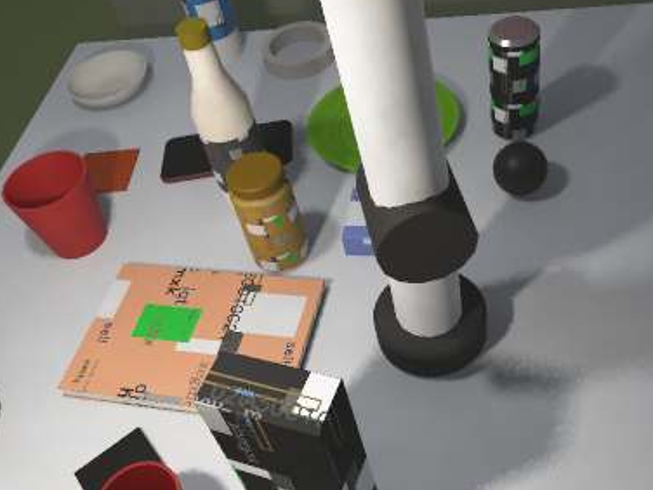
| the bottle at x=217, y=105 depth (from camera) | 754 mm |
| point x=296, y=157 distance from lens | 921 mm |
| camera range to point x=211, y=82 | 744 mm |
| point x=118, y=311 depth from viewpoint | 791 mm |
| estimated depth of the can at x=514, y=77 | 801 mm |
